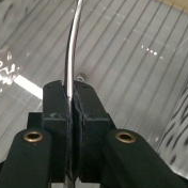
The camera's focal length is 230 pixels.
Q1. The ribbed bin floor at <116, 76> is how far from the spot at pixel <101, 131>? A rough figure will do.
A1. approximately 5 in

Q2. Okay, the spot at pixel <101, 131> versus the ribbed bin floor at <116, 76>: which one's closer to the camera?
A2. the spot at pixel <101, 131>

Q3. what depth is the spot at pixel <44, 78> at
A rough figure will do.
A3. approximately 7 in

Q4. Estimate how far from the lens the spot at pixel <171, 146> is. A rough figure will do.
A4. approximately 7 in

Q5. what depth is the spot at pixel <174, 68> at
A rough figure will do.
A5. approximately 8 in

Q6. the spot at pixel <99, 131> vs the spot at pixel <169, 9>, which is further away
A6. the spot at pixel <169, 9>

